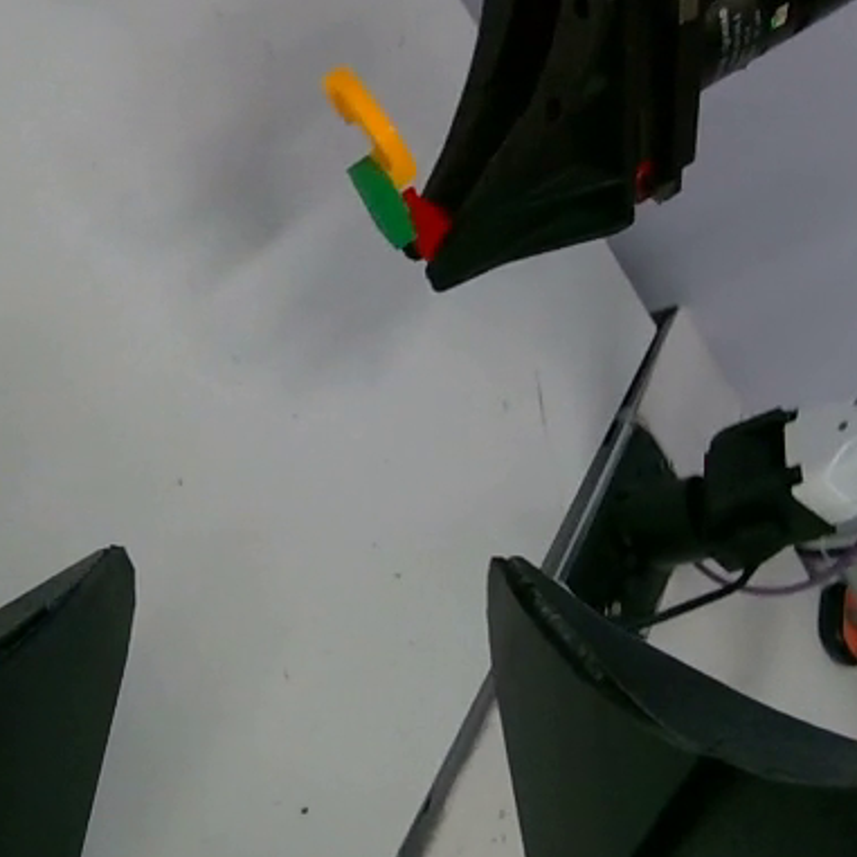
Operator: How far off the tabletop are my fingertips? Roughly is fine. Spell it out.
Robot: Twenty-three centimetres.
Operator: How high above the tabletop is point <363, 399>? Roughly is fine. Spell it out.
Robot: Zero centimetres.
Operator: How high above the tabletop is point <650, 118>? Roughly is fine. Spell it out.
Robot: Twenty-four centimetres.
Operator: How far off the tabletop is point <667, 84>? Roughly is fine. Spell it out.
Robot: Twenty-five centimetres.
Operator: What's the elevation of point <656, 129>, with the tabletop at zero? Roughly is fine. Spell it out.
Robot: Twenty-three centimetres.
